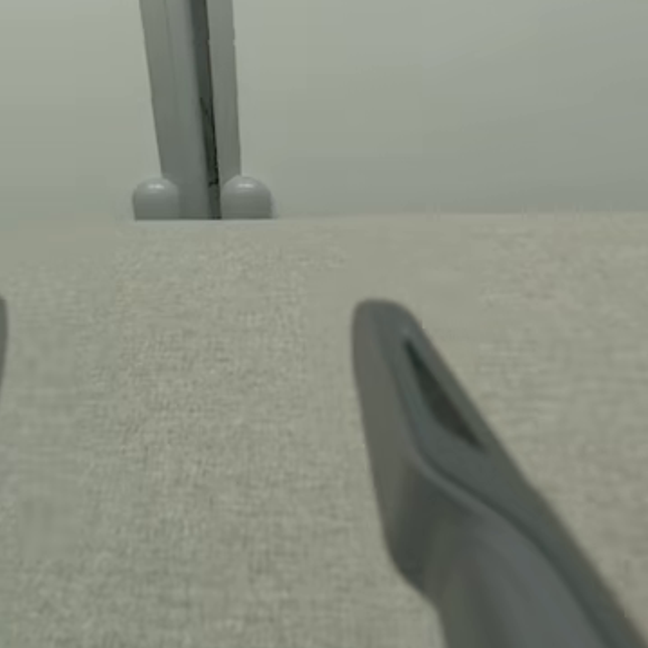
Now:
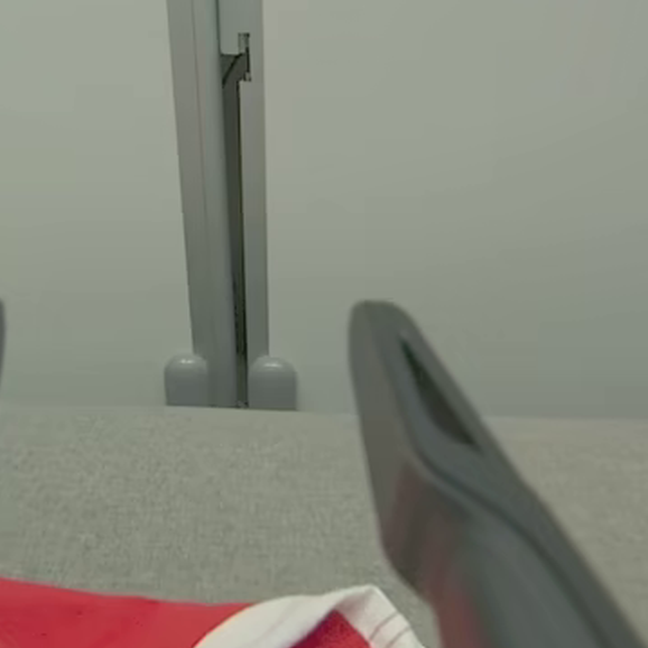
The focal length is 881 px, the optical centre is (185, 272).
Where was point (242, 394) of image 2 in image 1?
[214, 210]
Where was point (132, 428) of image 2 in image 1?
[86, 242]
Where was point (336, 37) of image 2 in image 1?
out of view
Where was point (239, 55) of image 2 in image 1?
out of view
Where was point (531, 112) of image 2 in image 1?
out of view
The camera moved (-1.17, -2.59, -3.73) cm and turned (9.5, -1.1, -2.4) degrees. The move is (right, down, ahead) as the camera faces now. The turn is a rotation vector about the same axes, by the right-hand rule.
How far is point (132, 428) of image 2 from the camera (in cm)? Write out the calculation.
In image 1: (86, 242)
Lens distortion: small
With the camera's turn undone = (86, 242) rotated by (-9.5, 1.1, 2.4) degrees = (101, 385)
Shift in y = 385 - 428 = -43 px
Pixels from centre = 385 - 272 = 113 px
Depth = (focal length · move down - pixels from centre · move ahead) / shift = (881 · (-2.59) - 113 · (-3.73)) / (-43) = (-2281.79 - (-421.49)) / (-43) = -1860.3 / (-43) = 43.3 cm
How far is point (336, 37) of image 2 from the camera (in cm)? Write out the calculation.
In image 1: out of view, so can't triangulate
Depth ≈ 61.4 cm
